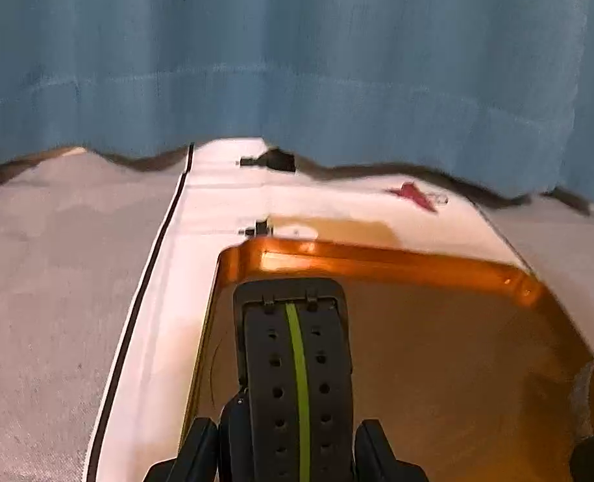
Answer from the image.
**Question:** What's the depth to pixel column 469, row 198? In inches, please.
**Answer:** 17.7in

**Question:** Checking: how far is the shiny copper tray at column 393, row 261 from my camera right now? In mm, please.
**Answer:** 294mm

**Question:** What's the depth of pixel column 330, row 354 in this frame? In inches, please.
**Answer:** 4.0in

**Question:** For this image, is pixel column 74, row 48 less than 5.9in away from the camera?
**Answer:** no

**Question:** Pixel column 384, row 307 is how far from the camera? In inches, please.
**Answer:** 10.3in

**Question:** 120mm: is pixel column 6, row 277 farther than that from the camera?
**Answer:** yes

